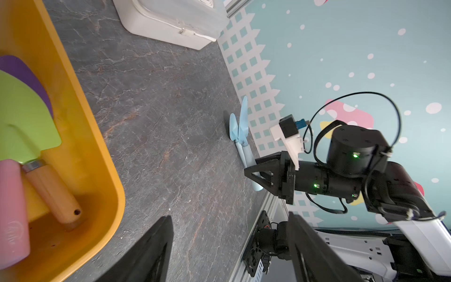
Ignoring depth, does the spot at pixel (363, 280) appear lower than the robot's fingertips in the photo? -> yes
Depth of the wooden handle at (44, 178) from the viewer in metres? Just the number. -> 0.182
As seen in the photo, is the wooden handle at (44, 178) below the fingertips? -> no
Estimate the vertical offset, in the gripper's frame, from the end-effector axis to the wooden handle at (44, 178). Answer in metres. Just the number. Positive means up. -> -0.035
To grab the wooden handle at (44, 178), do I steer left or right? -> left
